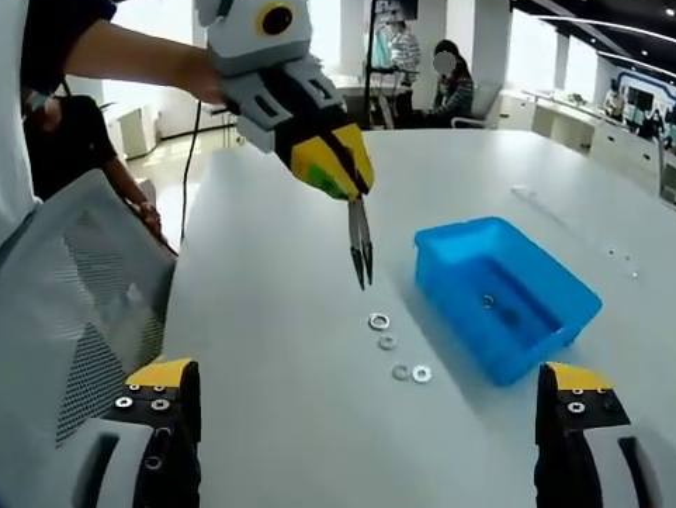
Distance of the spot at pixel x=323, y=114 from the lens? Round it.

Approximately 19 cm.

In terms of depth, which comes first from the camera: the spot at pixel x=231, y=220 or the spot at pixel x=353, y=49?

The spot at pixel x=231, y=220.

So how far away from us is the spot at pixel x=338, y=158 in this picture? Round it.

Approximately 19 cm.

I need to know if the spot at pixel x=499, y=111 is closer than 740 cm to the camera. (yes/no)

Yes.

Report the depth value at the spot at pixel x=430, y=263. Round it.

Approximately 26 cm.

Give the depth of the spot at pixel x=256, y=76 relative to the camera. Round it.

Approximately 18 cm.

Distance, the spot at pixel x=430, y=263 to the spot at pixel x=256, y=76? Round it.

Approximately 22 cm.

